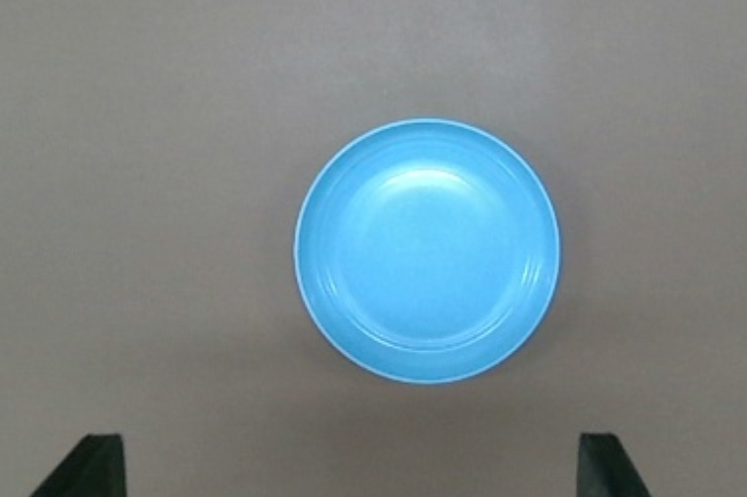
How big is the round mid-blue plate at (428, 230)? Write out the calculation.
True span ~ 19.8 cm
Edges: (427, 119), (427, 383)
Span in pixels = 383 - 119 = 264 px
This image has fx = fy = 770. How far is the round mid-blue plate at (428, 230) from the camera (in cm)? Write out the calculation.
Depth = focal length * true span / span in pixels = 770 * 19.8 / 264 = 57.8 cm
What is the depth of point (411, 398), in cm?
59.5
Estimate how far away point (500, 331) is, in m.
0.579
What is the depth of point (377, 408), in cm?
59.6
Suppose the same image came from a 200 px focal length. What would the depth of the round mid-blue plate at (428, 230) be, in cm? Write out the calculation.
Depth = focal length * true span / span in pixels = 200 * 19.8 / 264 = 15.0 cm
